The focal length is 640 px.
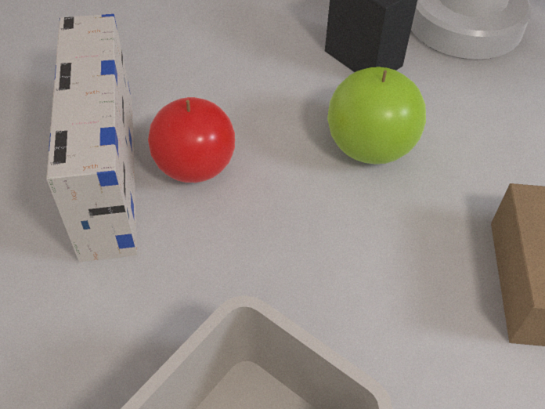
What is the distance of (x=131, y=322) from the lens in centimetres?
44.9

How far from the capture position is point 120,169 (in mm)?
436

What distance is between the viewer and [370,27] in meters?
0.570

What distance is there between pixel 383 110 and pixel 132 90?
0.245 metres

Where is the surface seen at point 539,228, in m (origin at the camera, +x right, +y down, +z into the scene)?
(0.187, 0.017, 0.443)

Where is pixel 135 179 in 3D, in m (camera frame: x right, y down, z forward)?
(-0.114, -0.021, 0.532)

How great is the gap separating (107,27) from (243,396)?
29.9 centimetres

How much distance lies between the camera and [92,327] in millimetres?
446

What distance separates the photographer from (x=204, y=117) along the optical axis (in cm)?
48.9

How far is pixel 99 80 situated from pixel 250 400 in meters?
0.248

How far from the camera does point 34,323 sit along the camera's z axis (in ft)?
1.469

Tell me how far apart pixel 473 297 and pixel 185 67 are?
0.344m

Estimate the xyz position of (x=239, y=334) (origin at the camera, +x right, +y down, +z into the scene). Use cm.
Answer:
(-2.1, 8.1, 39.8)

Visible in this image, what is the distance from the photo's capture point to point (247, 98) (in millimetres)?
596

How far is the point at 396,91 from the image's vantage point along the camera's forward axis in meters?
0.496

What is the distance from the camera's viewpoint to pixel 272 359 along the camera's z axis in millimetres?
404

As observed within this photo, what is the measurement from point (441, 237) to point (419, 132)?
86 millimetres

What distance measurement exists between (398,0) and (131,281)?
12.85 inches
